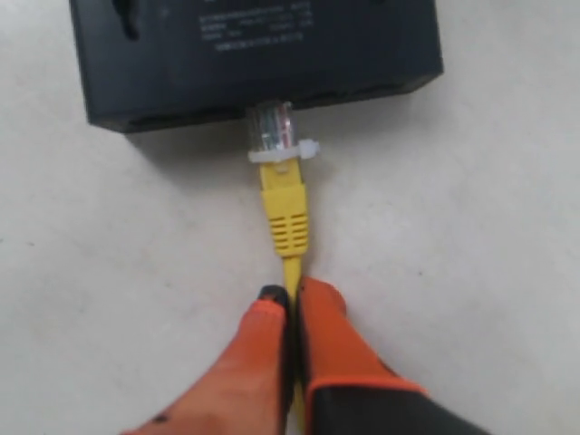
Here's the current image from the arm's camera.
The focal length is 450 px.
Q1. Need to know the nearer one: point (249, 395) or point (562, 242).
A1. point (249, 395)

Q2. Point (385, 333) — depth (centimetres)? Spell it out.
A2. thirteen centimetres

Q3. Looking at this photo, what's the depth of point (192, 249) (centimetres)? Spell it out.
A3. twelve centimetres

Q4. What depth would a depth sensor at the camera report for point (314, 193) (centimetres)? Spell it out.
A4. twelve centimetres

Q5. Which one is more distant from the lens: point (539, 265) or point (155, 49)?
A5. point (539, 265)

